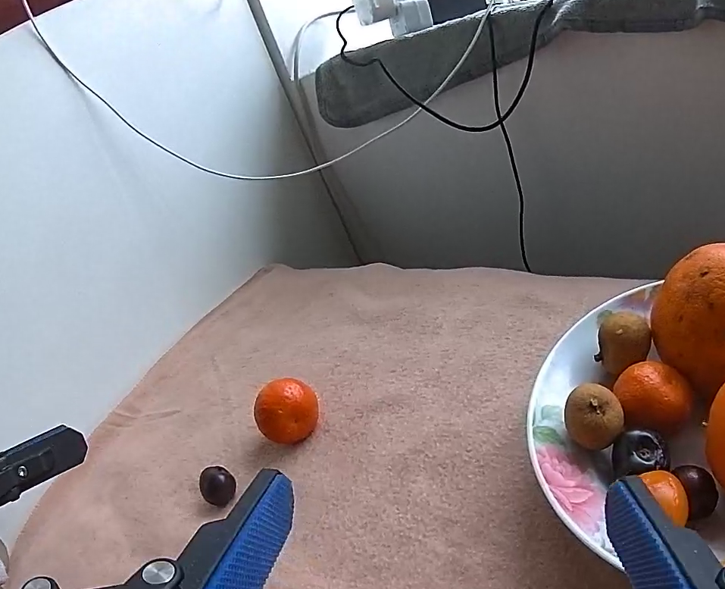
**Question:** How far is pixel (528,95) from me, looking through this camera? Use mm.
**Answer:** Approx. 378 mm.

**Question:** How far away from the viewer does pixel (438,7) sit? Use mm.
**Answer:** Approx. 431 mm.

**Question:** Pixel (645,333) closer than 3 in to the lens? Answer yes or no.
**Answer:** No.

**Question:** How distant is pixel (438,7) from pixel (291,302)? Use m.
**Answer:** Approx. 0.346 m.

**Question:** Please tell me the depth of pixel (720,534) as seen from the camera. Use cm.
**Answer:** Approx. 11.5 cm.

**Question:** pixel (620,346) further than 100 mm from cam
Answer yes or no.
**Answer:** Yes.

